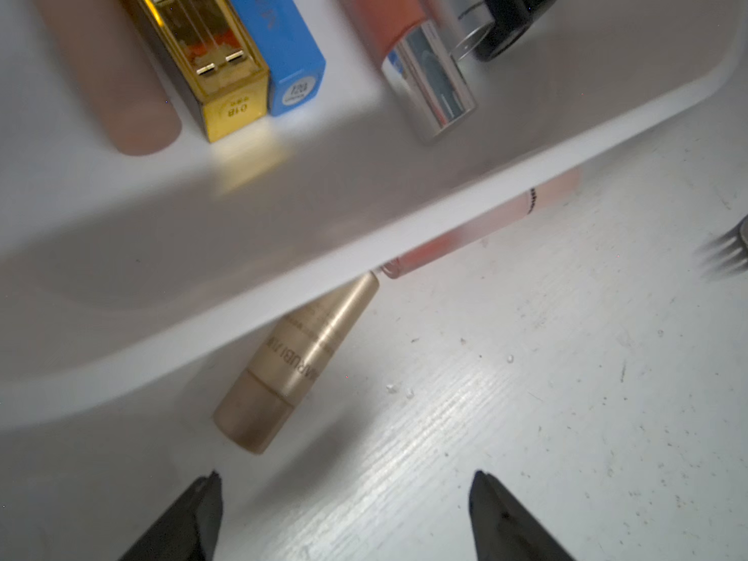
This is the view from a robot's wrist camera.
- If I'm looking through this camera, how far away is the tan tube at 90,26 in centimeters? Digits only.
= 9.3
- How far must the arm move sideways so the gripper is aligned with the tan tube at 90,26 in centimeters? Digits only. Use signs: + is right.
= -7.0
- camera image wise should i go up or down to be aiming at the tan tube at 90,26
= up
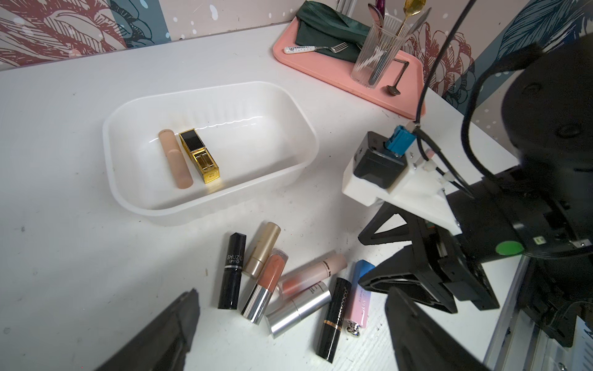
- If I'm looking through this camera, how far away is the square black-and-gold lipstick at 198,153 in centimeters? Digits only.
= 28.8
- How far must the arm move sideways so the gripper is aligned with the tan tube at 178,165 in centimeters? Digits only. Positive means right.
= -15.3
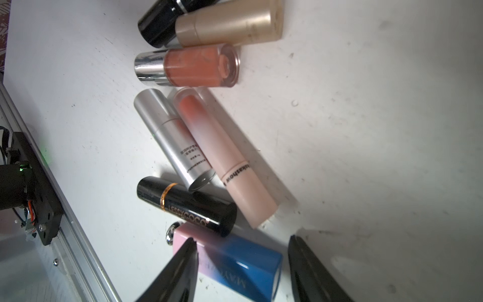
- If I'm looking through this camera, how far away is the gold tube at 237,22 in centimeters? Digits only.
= 8.9
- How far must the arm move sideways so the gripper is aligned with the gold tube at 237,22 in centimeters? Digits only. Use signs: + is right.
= -0.3
